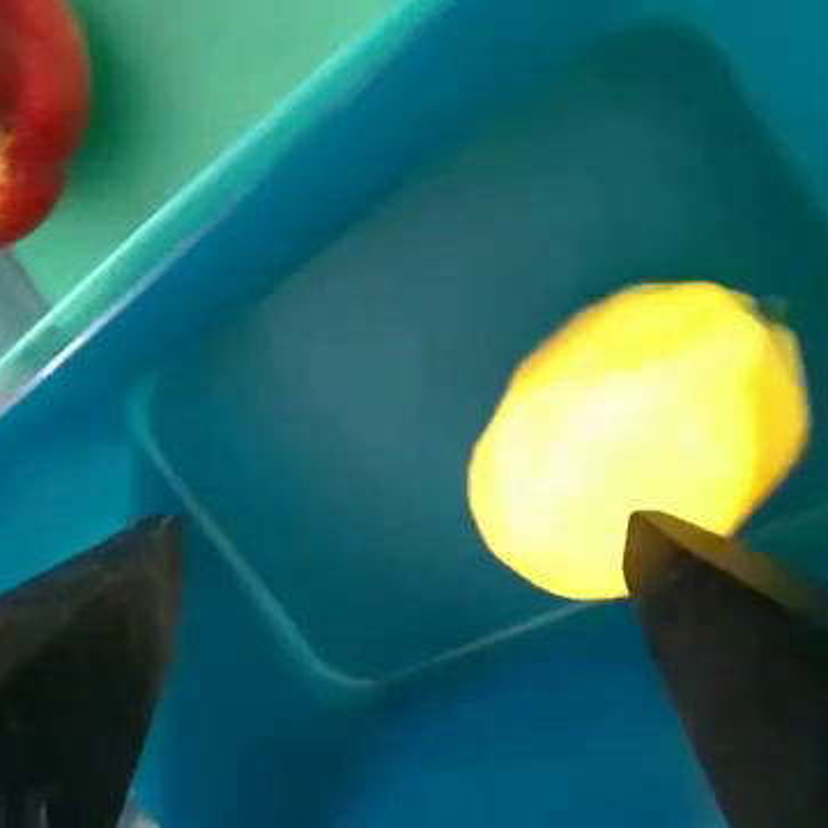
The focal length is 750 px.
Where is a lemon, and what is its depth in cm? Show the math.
Pixel: (640, 438)
Edge pixels: (543, 343), (733, 533)
Apparent size = √((733 − 543)² + (533 − 343)²) = 269 px
Actual size ≈ 4.7 cm
Depth = focal length × actual size / apparent size = 750 × 4.7 / 269 = 13.1 cm
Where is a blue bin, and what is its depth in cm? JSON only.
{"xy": [300, 438], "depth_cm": 20.1}
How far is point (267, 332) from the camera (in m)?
0.19
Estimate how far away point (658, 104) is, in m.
0.14
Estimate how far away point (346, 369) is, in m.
0.19
